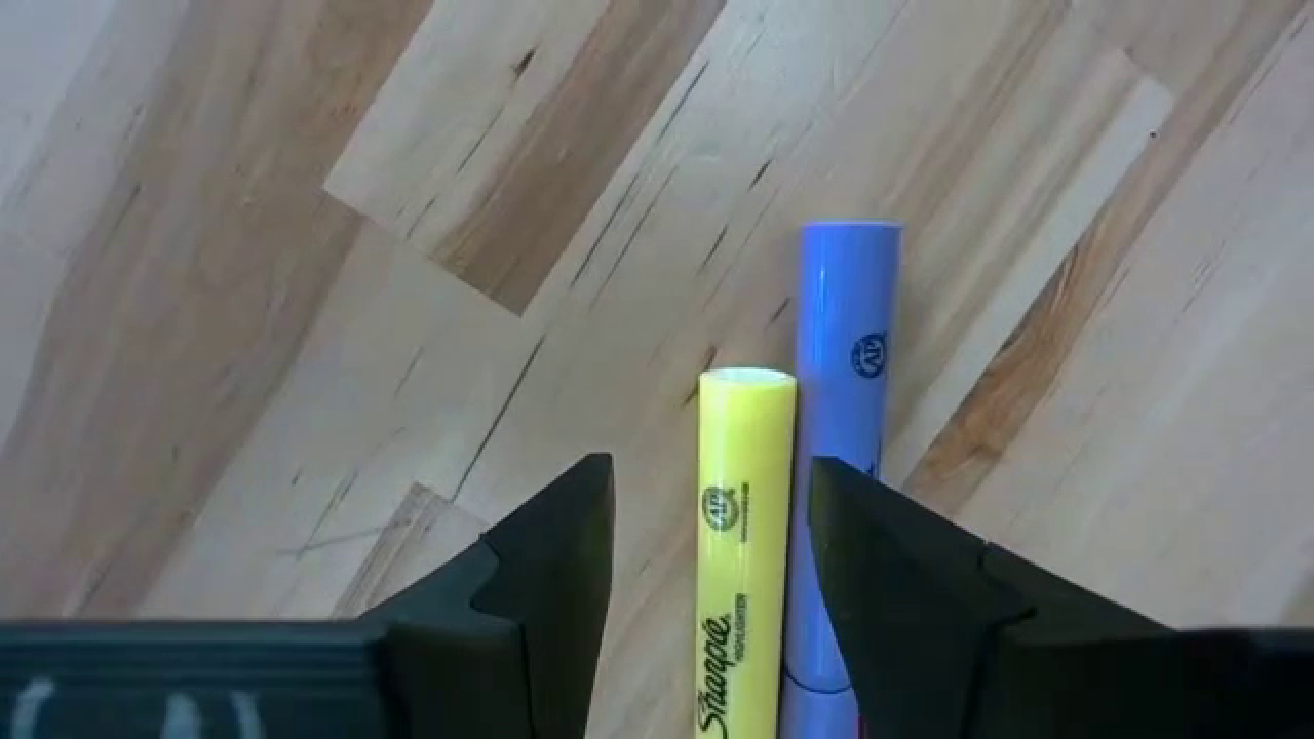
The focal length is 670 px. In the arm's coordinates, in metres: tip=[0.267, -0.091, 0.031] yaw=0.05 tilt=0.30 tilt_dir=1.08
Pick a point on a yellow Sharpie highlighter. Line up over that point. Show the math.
Yellow Sharpie highlighter: pixel (744, 555)
Going straight down, the gripper lands at: (702, 469)
Error right in the image ≈ 0.008 m
Error up in the image ≈ -0.016 m
Image right, in the arm's axes = (cos(yaw), sin(yaw)) = (cos(0.05), sin(0.05)) = (0.999, 0.050)
Image up, in the arm's axes = (-sin(yaw), cos(yaw)) = (-0.050, 0.999)
Move = error right × image right + error up × image up = 0.008 × (0.999, 0.050) + (-0.016) × (-0.050, 0.999) = (0.009, -0.016) m
Target = tip + move = (0.267, -0.091) + (0.009, -0.016) = (0.276, -0.107) m
Distance to move = √(0.009² + (-0.016)²) = 0.018 m
Lined up already (within 0.02 m)? 0.018 < 0.02, so yes
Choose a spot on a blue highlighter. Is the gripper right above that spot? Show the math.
Blue highlighter: pixel (846, 391)
Going straight down, the gripper lands at: (702, 469)
Error right in the image ≈ 0.027 m
Error up in the image ≈ 0.015 m
Image right, in the arm's axes = (cos(yaw), sin(yaw)) = (cos(0.05), sin(0.05)) = (0.999, 0.050)
Image up, in the arm's axes = (-sin(yaw), cos(yaw)) = (-0.050, 0.999)
Move = error right × image right + error up × image up = 0.027 × (0.999, 0.050) + 0.015 × (-0.050, 0.999) = (0.026, 0.016) m
Target = tip + move = (0.267, -0.091) + (0.026, 0.016) = (0.293, -0.075) m
Distance to move = √(0.026² + 0.016²) = 0.031 m
Lined up (within 0.02 m)? 0.031 ≥ 0.02, so no
